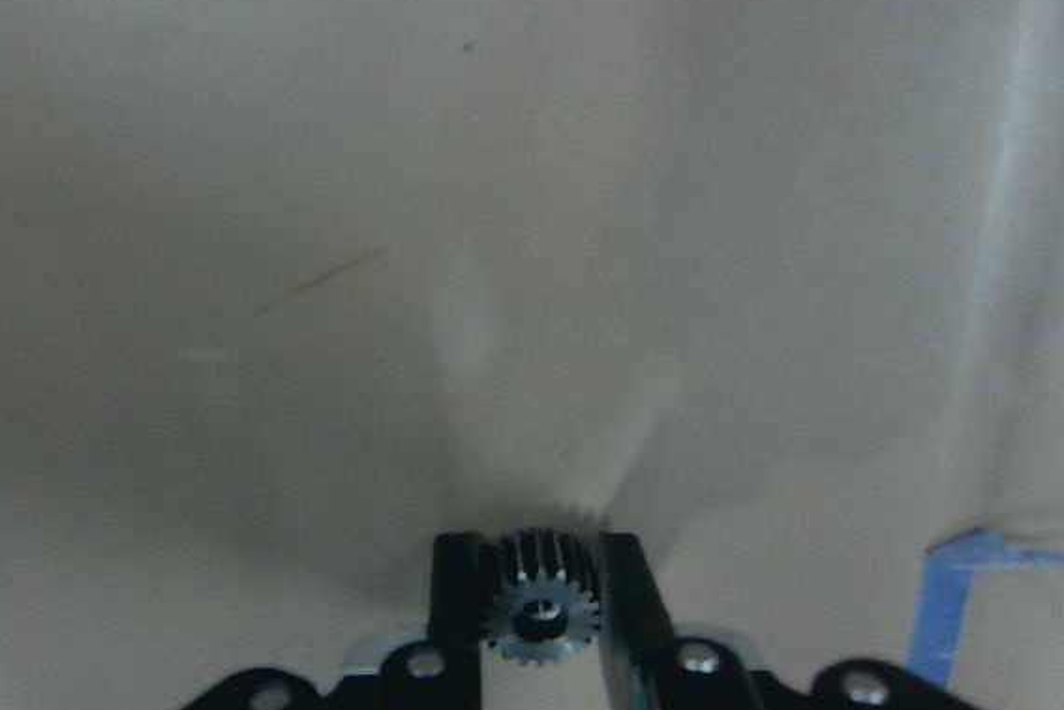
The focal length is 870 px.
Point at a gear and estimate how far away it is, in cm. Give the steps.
Pixel: (548, 558)
Opposite edges: (494, 597), (595, 597)
Apparent size = 595 - 494 = 101 px
Real size ≈ 1.6 cm
Depth = focal length * real size / apparent size = 870 * 1.6 / 101 = 13.8 cm
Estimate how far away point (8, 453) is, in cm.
14.3
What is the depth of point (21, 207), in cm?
12.7
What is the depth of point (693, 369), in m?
0.143
